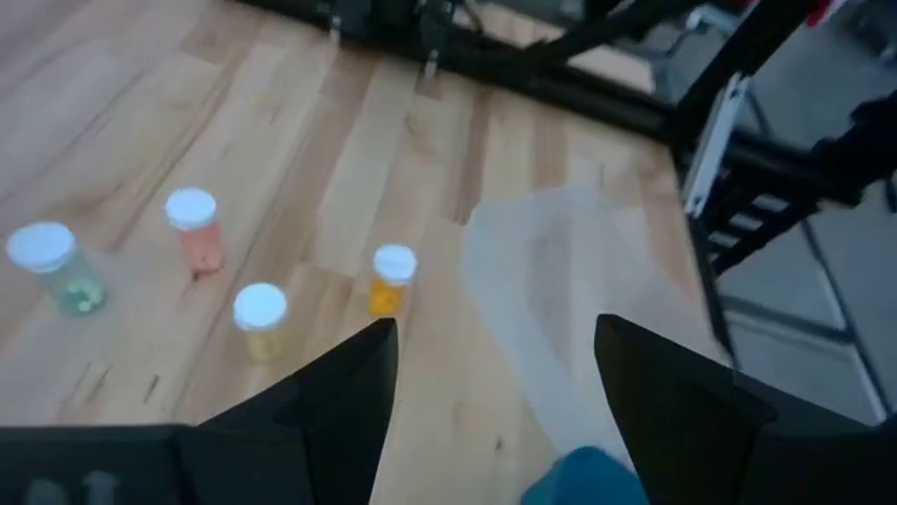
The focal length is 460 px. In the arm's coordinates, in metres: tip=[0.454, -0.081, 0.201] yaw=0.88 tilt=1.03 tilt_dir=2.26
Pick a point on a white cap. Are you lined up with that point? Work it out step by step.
White cap: pixel (42, 247)
Going straight down, the gripper lands at: (368, 491)
Offset right in the picture ~ -0.185 m
Offset up in the picture ~ 0.092 m
Picture right, in the arm's axes = (cos(yaw), sin(yaw)) = (cos(0.88), sin(0.88)) = (0.637, 0.771)
Picture up, in the arm's axes = (-sin(yaw), cos(yaw)) = (-0.771, 0.637)
Move = offset right * picture right + offset up * picture up = -0.185 * (0.637, 0.771) + 0.092 * (-0.771, 0.637) = (-0.189, -0.084) m
Target = tip + move = (0.454, -0.081) + (-0.189, -0.084) = (0.265, -0.165) m
Length of the move = sqrt((-0.189)**2 + (-0.084)**2) = 0.207 m
Lined up (within 0.02 m)? 0.207 >= 0.02, so no
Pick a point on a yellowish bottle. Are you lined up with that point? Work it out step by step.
Yellowish bottle: pixel (394, 257)
Going straight down, the gripper lands at: (368, 491)
Offset right in the picture ~ -0.007 m (as if seen from straight overhead; perspective puts the point's pixel right of the landing spot)
Offset up in the picture ~ 0.121 m
Picture right, in the arm's axes = (cos(yaw), sin(yaw)) = (cos(0.88), sin(0.88)) = (0.637, 0.771)
Picture up, in the arm's axes = (-sin(yaw), cos(yaw)) = (-0.771, 0.637)
Move = offset right * picture right + offset up * picture up = -0.007 * (0.637, 0.771) + 0.121 * (-0.771, 0.637) = (-0.098, 0.072) m
Target = tip + move = (0.454, -0.081) + (-0.098, 0.072) = (0.356, -0.009) m
Length of the move = sqrt((-0.098)**2 + 0.072**2) = 0.122 m
Lined up (within 0.02 m)? 0.122 >= 0.02, so no
